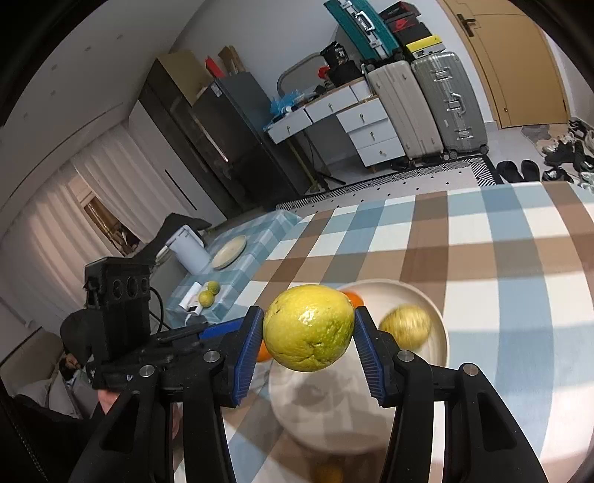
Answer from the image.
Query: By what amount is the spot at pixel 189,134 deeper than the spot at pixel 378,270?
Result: approx. 2.00 m
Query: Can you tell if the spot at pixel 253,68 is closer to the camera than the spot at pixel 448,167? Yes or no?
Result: no
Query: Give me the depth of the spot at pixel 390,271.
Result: approx. 0.31 m
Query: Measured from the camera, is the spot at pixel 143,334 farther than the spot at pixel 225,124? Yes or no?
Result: no
